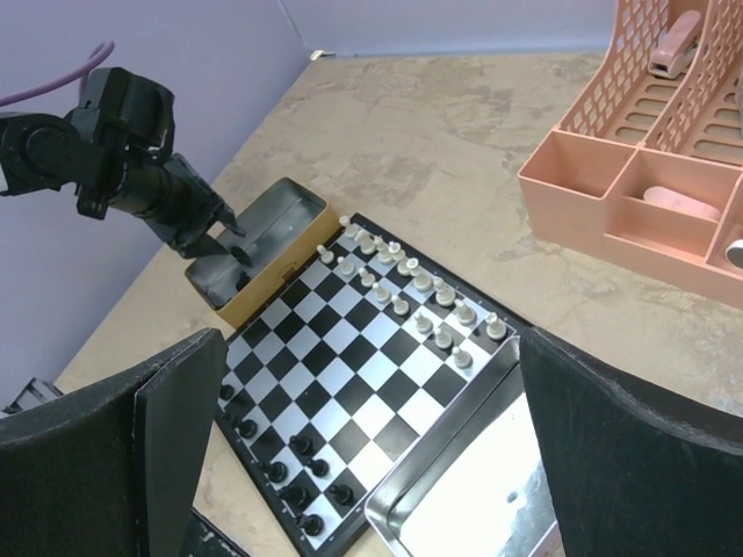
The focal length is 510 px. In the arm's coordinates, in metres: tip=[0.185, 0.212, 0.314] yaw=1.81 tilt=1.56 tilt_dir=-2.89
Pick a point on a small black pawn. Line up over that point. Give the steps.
Small black pawn: pixel (310, 522)
Where the gripper would land: (535, 539)
Gap right in the picture ≈ -0.179 m
Gap up in the picture ≈ 0.022 m
Picture right, in the arm's axes = (cos(yaw), sin(yaw)) = (cos(1.81), sin(1.81)) = (-0.237, 0.972)
Picture up, in the arm's axes = (-sin(yaw), cos(yaw)) = (-0.972, -0.237)
Move = gap right × picture right + gap up × picture up = -0.179 × (-0.237, 0.972) + 0.022 × (-0.972, -0.237) = (0.021, -0.179) m
New position = tip + move = (0.185, 0.212) + (0.021, -0.179) = (0.206, 0.033) m
Length of the move = √(0.021² + (-0.179)²) = 0.180 m
Lined up before the move (within 0.02 m)? 0.180 ≥ 0.02, so no
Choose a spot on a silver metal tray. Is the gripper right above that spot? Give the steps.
Silver metal tray: pixel (460, 501)
Where the gripper would land: (535, 539)
Gap right in the picture ≈ -0.055 m
Gap up in the picture ≈ 0.032 m
Picture right, in the arm's axes = (cos(yaw), sin(yaw)) = (cos(1.81), sin(1.81)) = (-0.237, 0.972)
Picture up, in the arm's axes = (-sin(yaw), cos(yaw)) = (-0.972, -0.237)
Move = gap right × picture right + gap up × picture up = -0.055 × (-0.237, 0.972) + 0.032 × (-0.972, -0.237) = (-0.018, -0.061) m
New position = tip + move = (0.185, 0.212) + (-0.018, -0.061) = (0.167, 0.151) m
Length of the move = √((-0.018)² + (-0.061)²) = 0.064 m
Lined up (within 0.02 m)? 0.064 ≥ 0.02, so no
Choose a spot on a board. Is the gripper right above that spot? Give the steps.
Board: pixel (344, 382)
Where the gripper would land: (535, 539)
Gap right in the picture ≈ -0.156 m
Gap up in the picture ≈ 0.150 m
Picture right, in the arm's axes = (cos(yaw), sin(yaw)) = (cos(1.81), sin(1.81)) = (-0.237, 0.972)
Picture up, in the arm's axes = (-sin(yaw), cos(yaw)) = (-0.972, -0.237)
Move = gap right × picture right + gap up × picture up = -0.156 × (-0.237, 0.972) + 0.150 × (-0.972, -0.237) = (-0.109, -0.187) m
New position = tip + move = (0.185, 0.212) + (-0.109, -0.187) = (0.076, 0.025) m
Length of the move = √((-0.109)² + (-0.187)²) = 0.216 m
Lined up (within 0.02 m)? 0.216 ≥ 0.02, so no
